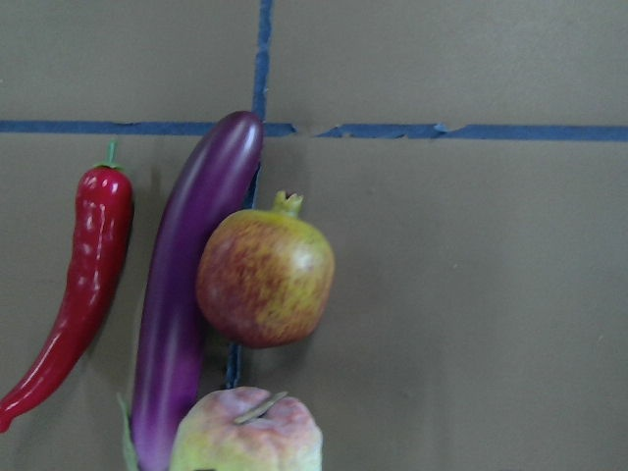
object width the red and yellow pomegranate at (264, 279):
7 cm
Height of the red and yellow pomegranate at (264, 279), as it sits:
7 cm
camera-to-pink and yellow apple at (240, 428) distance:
22 cm
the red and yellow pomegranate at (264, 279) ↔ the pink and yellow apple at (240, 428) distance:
7 cm
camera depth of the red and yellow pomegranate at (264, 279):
22 cm
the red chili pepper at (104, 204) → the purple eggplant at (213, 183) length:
7 cm
